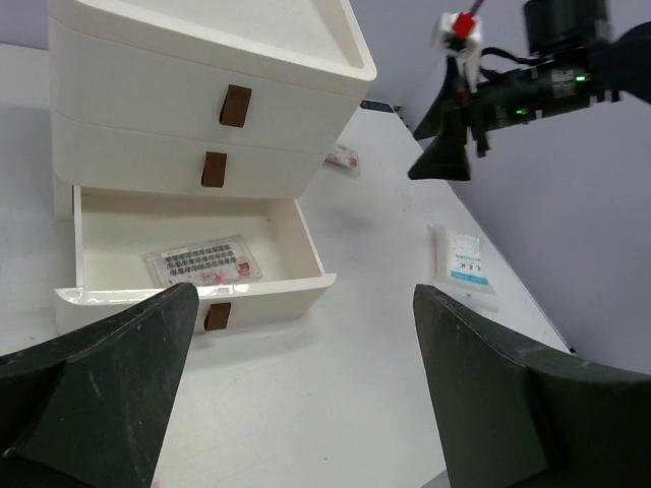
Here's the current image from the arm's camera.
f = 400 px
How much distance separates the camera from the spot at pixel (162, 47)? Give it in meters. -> Somewhere near 0.289m.
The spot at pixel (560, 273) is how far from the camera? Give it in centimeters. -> I'd say 75.7cm.
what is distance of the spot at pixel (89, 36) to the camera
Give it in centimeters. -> The depth is 26.8cm.
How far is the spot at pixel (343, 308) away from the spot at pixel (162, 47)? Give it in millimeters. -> Estimated: 361mm.
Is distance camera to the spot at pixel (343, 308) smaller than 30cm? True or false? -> false
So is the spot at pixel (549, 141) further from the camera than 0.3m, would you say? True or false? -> true
